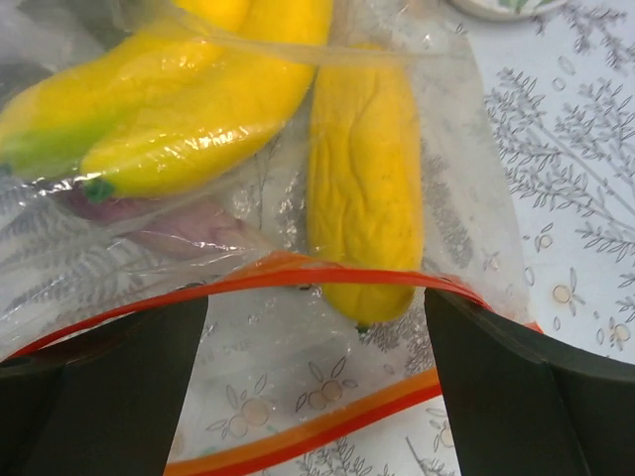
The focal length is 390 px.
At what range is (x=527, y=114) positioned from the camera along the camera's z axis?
0.647 ft

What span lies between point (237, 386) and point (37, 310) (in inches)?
4.00

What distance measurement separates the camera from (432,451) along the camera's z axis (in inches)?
7.02

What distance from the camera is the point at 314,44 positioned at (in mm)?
172

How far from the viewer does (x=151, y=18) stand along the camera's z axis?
0.525 ft

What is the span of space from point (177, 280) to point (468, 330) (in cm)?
13.4

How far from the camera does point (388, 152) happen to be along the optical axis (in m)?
0.157

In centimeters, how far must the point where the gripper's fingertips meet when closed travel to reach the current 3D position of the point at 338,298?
1.5

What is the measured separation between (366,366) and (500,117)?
0.141m

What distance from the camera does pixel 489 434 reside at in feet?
0.304

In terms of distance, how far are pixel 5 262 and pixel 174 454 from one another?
0.399 feet

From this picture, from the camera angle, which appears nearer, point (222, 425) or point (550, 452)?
point (550, 452)

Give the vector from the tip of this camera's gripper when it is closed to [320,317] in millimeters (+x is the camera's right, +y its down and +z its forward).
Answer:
(3, 16, 35)

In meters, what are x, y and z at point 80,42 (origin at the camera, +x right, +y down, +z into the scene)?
(-0.120, -0.102, 0.196)

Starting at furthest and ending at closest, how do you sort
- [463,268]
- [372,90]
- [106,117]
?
[463,268] > [372,90] > [106,117]

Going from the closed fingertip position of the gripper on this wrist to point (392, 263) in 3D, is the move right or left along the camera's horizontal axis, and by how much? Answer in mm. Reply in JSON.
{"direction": "right", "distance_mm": 30}

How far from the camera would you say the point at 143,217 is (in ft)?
0.595

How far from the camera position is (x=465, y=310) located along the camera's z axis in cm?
11.1

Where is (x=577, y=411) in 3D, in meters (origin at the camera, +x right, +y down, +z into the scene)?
(0.041, 0.027, 0.061)

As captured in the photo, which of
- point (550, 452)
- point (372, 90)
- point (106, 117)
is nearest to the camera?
point (550, 452)

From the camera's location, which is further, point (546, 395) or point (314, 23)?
point (314, 23)

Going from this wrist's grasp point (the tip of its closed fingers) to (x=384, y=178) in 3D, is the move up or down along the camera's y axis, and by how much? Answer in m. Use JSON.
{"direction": "up", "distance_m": 0.045}

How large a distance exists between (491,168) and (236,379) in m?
0.161

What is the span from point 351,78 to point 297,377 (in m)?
0.136

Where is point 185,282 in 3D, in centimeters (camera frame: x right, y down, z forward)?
(-6.3, 1.9, 18.5)

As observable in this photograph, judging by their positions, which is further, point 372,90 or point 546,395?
point 372,90

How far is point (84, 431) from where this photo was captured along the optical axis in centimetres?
7.3
